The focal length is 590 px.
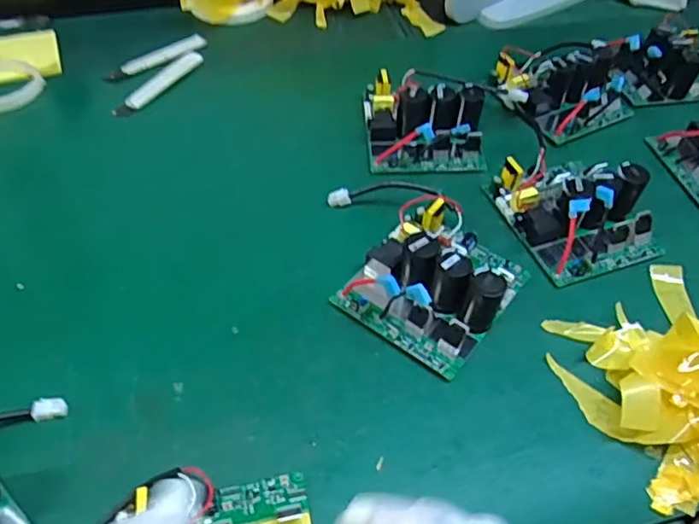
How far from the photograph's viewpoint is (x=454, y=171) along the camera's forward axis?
618 mm

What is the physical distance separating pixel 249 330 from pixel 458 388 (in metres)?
0.174

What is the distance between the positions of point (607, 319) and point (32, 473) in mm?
454

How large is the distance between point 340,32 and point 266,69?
0.415ft

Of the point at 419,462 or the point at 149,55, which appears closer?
the point at 419,462

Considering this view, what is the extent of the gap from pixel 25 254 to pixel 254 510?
0.317 meters

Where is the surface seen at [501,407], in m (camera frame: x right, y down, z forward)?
(0.117, 0.113, 0.454)

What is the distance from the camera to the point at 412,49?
2.564 feet

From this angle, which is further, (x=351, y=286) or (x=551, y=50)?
(x=551, y=50)

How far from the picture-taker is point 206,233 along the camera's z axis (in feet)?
1.811

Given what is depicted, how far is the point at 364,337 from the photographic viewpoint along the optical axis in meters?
0.477

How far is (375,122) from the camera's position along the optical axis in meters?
0.649

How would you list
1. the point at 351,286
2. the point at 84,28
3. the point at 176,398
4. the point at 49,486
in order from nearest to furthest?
the point at 49,486
the point at 176,398
the point at 351,286
the point at 84,28

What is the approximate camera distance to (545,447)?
0.429 metres

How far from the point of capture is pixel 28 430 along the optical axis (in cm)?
41.7

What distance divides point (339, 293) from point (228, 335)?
0.325 feet

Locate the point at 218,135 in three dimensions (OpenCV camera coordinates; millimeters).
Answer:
(-149, -144, 665)

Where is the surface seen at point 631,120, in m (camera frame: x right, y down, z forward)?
(0.333, -0.167, 0.692)

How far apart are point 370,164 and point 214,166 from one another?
6.60 inches

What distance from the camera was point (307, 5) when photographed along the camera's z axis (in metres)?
0.824

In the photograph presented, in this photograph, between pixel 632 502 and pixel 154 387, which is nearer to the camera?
pixel 632 502

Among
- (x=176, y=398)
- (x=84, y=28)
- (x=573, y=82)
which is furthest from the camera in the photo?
(x=84, y=28)

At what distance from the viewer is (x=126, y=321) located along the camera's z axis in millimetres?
485
